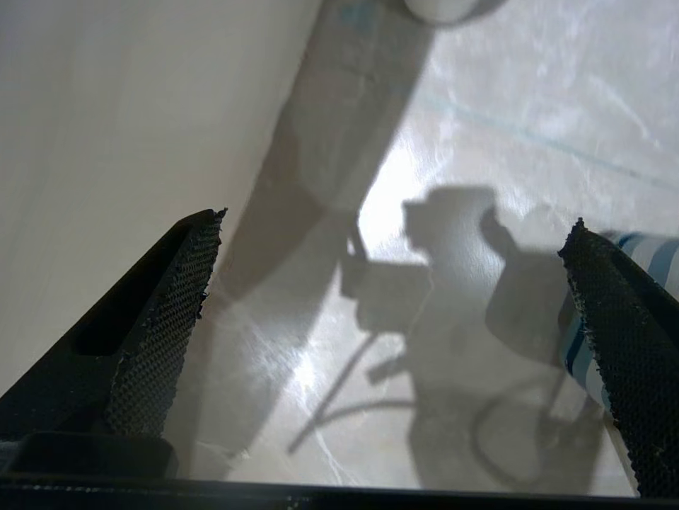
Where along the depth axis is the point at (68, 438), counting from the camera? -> 2.3 inches
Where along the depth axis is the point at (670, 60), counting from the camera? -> 12.8 inches
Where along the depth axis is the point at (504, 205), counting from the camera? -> 13.3 inches
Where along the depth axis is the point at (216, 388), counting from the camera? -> 14.5 inches
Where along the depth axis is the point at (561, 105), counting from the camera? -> 13.1 inches
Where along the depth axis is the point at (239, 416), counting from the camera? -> 14.5 inches
